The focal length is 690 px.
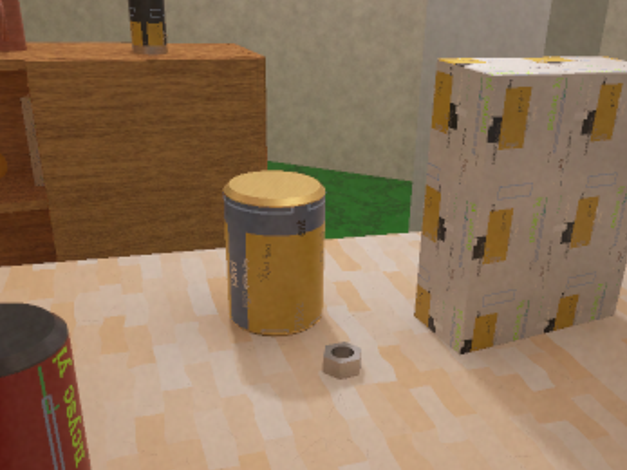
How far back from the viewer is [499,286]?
49.4 centimetres

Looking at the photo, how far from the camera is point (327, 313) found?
0.56 metres

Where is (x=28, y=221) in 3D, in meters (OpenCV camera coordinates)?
(-0.603, -0.025, 1.562)

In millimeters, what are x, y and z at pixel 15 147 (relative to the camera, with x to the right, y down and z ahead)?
(-599, -174, 1503)

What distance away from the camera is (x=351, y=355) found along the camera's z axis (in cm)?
48.8

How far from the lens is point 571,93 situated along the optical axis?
457mm

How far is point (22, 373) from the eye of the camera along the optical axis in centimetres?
25.1

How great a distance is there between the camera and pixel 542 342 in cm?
52.2

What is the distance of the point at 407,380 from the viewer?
472mm

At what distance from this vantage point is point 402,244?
0.70 m

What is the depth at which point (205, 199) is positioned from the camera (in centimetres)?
147.4
